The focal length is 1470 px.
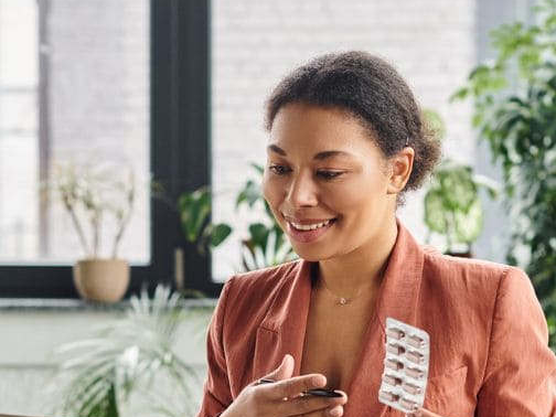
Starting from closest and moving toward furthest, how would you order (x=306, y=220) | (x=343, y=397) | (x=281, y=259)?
(x=343, y=397)
(x=306, y=220)
(x=281, y=259)

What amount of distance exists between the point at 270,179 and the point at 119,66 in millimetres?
2279

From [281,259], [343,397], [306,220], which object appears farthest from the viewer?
[281,259]

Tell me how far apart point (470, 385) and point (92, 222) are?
91.7 inches

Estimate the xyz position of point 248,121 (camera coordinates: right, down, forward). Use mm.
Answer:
(-84, -248, 4233)

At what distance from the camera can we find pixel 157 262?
13.8 feet

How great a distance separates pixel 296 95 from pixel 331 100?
58 mm

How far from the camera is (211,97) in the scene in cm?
424

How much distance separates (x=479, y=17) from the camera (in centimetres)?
425

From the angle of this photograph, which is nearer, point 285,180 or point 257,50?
point 285,180

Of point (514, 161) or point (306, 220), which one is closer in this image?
point (306, 220)

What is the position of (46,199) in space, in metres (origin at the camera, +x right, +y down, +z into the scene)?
(-0.67, -0.03, 4.24)

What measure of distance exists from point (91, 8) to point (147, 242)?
0.69 meters

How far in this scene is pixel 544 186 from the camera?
3.72 metres

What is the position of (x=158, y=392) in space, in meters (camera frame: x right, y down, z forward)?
(-0.33, 0.51, 4.02)

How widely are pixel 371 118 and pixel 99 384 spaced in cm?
180

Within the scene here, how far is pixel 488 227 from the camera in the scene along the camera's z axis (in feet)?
13.7

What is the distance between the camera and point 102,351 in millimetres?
3702

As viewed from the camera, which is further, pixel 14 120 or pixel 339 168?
pixel 14 120

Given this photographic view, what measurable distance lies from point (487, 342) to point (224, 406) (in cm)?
39

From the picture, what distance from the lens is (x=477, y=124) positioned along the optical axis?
3.87 metres

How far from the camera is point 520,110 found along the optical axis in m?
3.79

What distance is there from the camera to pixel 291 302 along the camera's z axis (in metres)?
2.06
